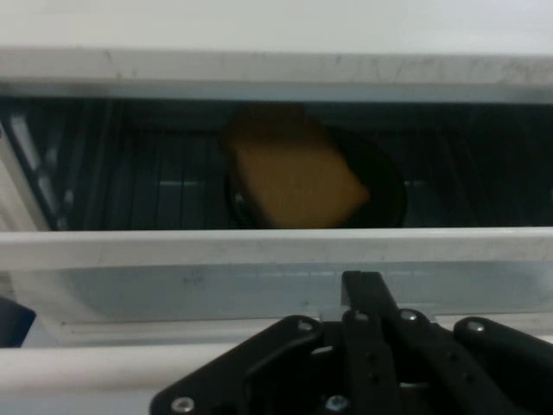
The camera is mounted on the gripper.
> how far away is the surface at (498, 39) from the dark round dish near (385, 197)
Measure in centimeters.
22.9
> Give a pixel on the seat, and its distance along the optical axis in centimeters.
Not in this picture.
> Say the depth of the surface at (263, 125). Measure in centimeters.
46.3
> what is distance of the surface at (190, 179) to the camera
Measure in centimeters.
54.0
